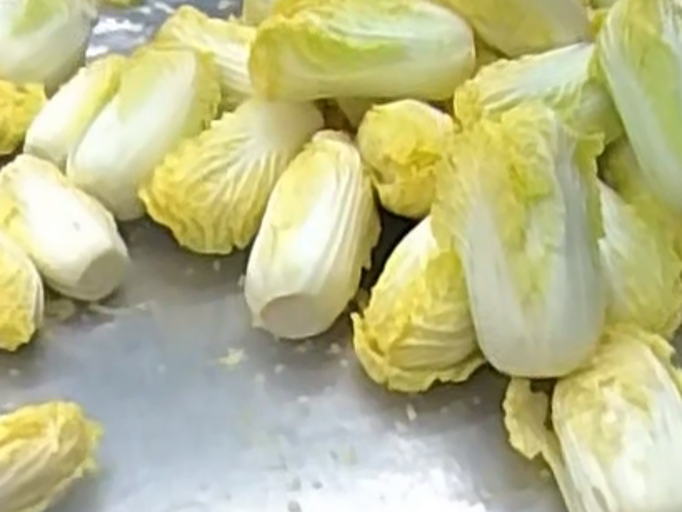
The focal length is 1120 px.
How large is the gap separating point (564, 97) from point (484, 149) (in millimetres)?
101

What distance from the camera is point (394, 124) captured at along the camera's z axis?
678mm

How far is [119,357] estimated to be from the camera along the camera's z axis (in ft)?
2.18

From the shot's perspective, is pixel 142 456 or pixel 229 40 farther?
pixel 229 40

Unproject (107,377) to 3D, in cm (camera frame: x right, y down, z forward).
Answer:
(-13.2, 6.9, 65.4)

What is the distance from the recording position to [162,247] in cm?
73.0

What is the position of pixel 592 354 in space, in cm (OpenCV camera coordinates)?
(13.4, 5.2, 59.1)

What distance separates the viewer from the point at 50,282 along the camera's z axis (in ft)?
2.24

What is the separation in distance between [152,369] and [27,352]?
2.83 inches

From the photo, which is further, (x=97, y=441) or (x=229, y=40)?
(x=229, y=40)

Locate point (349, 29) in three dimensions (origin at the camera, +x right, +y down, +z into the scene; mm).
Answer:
(5, -147, 719)

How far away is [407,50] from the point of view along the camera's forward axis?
71.4 cm

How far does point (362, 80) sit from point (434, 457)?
0.835ft

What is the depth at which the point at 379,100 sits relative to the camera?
2.438 feet

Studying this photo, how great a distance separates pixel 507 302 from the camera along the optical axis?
0.59 metres

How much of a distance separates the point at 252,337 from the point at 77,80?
250 millimetres

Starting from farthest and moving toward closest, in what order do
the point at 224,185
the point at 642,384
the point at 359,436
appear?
the point at 224,185 > the point at 359,436 > the point at 642,384

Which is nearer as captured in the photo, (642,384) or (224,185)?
(642,384)

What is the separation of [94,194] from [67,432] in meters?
0.20

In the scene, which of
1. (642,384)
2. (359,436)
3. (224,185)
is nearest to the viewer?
(642,384)

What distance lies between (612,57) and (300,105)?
21.2cm

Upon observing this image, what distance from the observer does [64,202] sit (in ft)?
2.28

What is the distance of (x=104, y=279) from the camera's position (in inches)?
27.32
